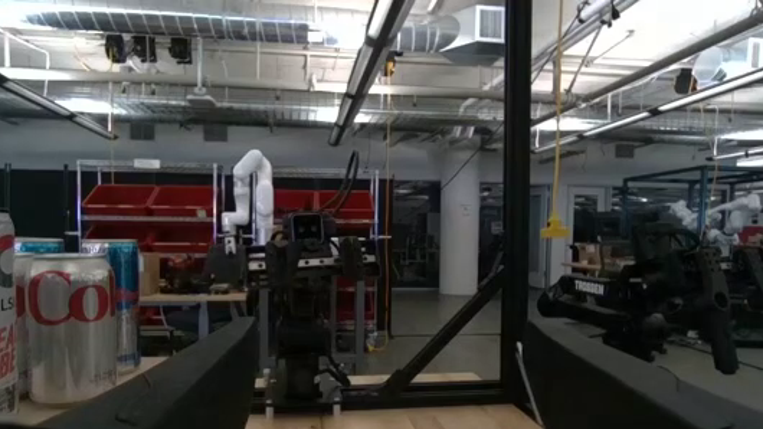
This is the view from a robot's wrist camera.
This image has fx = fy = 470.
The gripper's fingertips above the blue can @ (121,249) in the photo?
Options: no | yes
no
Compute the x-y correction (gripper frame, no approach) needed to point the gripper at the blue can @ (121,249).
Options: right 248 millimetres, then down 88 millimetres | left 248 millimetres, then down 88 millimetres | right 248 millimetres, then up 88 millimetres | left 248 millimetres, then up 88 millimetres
left 248 millimetres, then down 88 millimetres
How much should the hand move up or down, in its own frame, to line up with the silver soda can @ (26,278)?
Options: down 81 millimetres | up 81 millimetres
down 81 millimetres
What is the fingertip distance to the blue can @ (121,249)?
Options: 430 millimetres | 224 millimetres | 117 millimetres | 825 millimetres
430 millimetres
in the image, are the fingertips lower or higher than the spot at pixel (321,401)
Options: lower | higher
higher
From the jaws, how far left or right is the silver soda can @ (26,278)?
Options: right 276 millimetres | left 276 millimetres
left 276 millimetres
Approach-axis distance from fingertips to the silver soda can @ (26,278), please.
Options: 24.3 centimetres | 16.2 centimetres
24.3 centimetres
